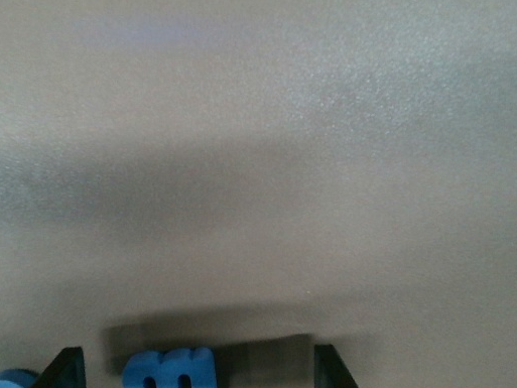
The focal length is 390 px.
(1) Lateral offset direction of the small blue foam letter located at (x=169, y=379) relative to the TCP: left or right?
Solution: left
